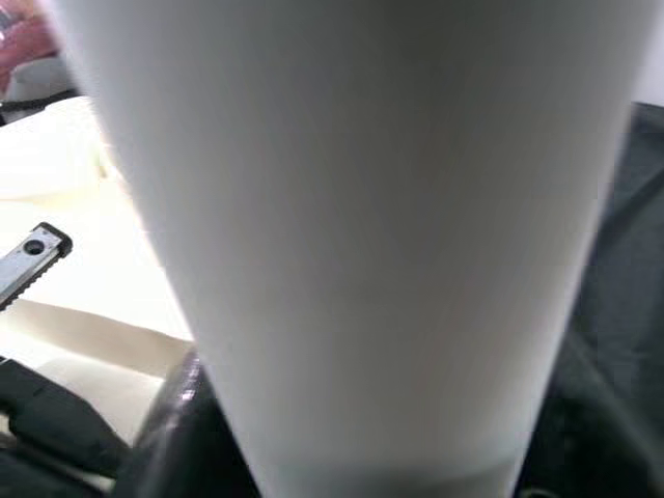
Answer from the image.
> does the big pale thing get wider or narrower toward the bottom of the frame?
It gets narrower toward the bottom.
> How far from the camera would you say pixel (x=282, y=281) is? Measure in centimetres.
4.8
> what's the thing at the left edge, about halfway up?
metal strip with a toothed edge and dark tip
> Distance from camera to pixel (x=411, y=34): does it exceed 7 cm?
No.
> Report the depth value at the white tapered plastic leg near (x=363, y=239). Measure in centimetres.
4.4
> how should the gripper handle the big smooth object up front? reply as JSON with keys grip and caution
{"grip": "close gently on opposite sides", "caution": "the sides taper, so it may slip"}
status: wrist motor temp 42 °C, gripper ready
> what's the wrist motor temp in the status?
42 °C
